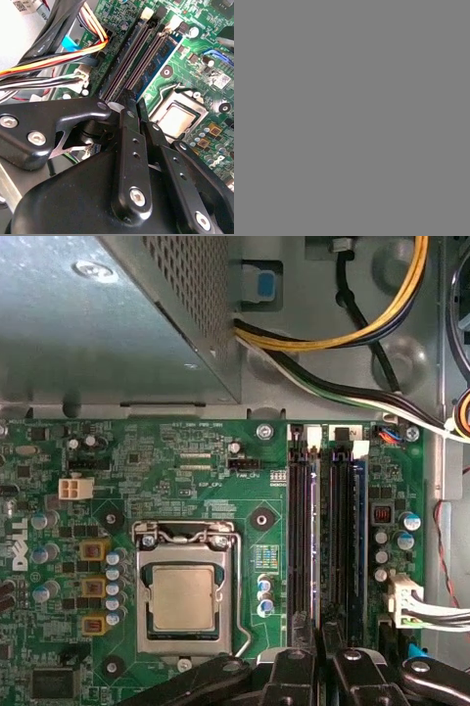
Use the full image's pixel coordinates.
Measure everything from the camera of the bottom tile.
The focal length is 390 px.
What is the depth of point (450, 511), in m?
0.21
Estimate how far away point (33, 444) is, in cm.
19.3
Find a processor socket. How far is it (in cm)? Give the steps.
Position in the image: (184, 594)
Edge pixels: (184, 565), (184, 632)
Size in the image = 632 - 565 = 67 px
Physical size ≈ 3.3 cm
Depth = focal length * physical size / size in the image = 390 * 3.3 / 67 = 19.2 cm
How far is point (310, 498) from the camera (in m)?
0.18
